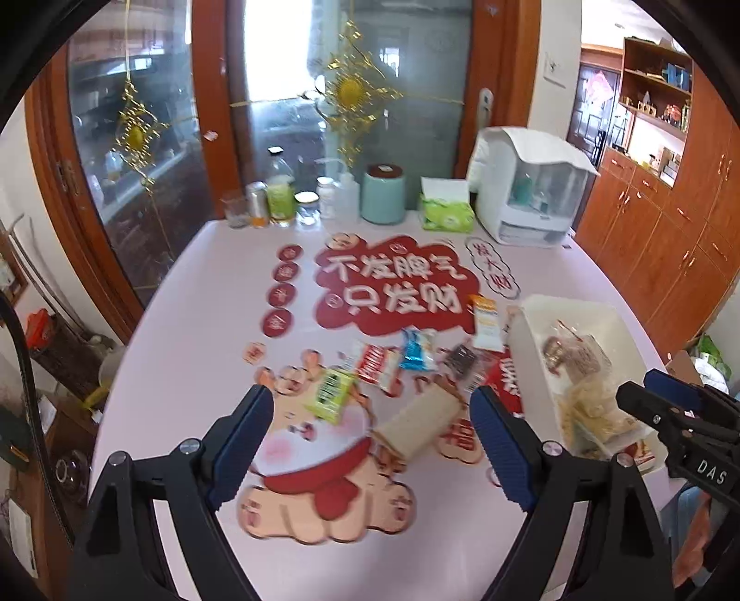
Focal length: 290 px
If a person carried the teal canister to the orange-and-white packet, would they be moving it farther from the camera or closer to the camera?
closer

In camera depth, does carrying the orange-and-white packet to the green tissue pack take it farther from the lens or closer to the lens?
farther

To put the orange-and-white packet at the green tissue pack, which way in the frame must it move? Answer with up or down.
up

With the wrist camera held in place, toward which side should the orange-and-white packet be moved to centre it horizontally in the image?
left

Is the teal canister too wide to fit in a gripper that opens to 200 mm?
No

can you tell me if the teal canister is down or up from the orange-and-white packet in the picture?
up

